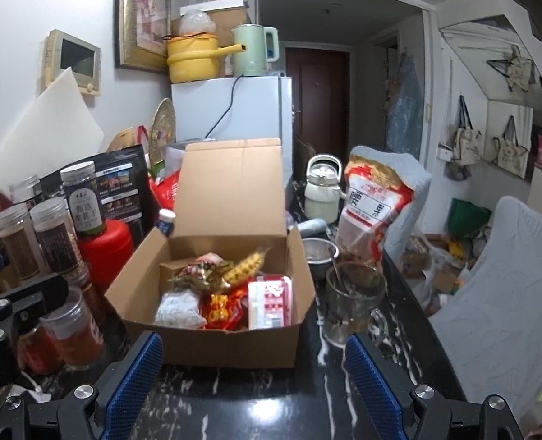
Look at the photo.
camera proximity the surface at (349, 139) vs the surface at (170, 256): the surface at (170, 256)
the surface at (202, 215) camera range: 0.55 metres
lens-to-surface at (78, 290) distance: 0.33 metres
nearest pick (the surface at (197, 212), the surface at (74, 263)): the surface at (74, 263)
lens-to-surface at (458, 80) distance: 1.57 metres
